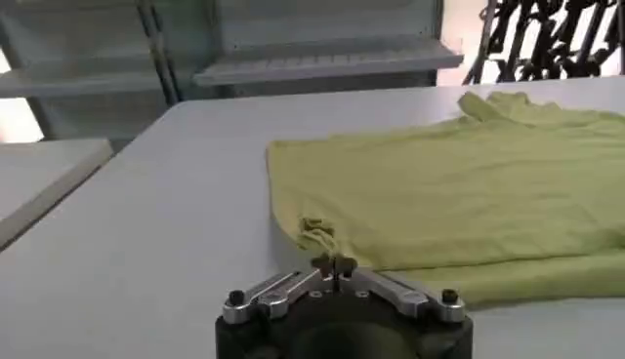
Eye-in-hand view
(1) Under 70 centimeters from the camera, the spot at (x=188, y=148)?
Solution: yes
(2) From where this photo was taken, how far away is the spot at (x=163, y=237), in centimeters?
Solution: 32.2 centimeters
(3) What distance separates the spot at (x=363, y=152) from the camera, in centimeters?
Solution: 43.1 centimeters
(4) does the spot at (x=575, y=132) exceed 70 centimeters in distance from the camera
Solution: no
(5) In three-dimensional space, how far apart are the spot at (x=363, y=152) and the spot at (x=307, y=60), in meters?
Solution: 0.815 meters
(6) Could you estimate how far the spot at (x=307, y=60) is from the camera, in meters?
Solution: 1.140 meters
